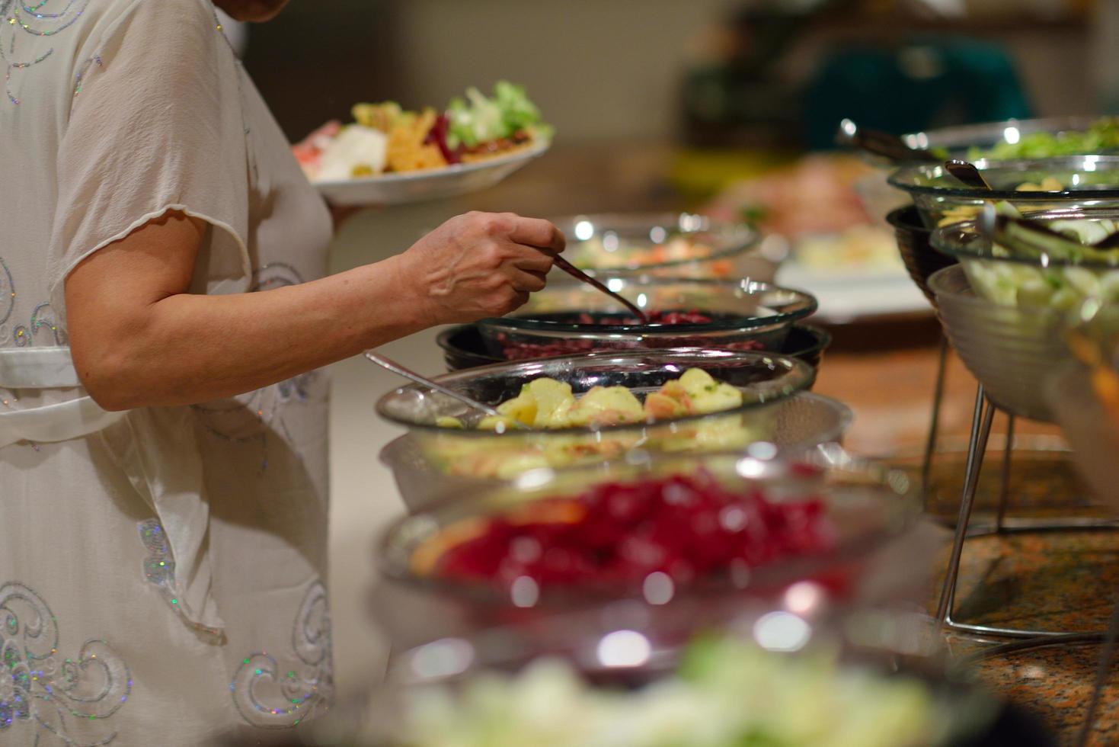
From one end to the other, the glass serving bowl located at (672, 599) is roughly 0.251 m.
